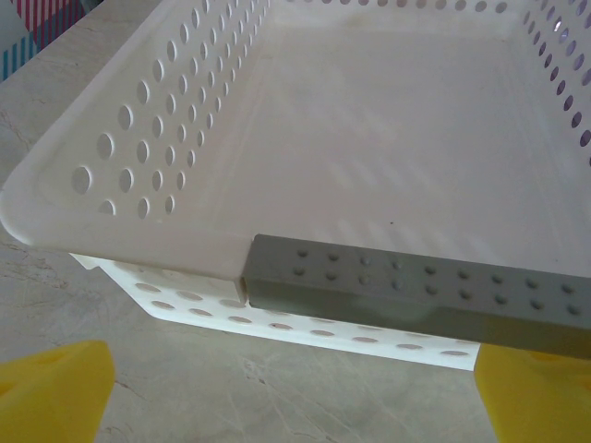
Prompt: How far is the grey bar from the closed-fingertip point along each camera axis (x forward, y left, z up)? Report x, y, z in mm, measured from the fingertips.
Response: (-24, -31, 21)

